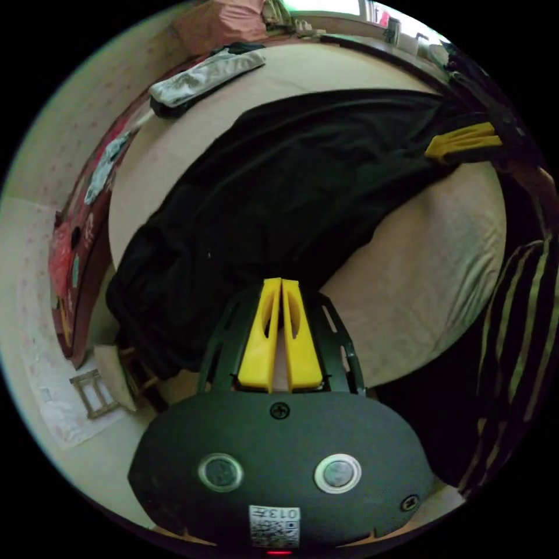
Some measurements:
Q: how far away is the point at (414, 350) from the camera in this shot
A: about 18.8 cm
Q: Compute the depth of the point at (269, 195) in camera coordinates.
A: about 20.7 cm
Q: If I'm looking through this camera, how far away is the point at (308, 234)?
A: about 20.4 cm
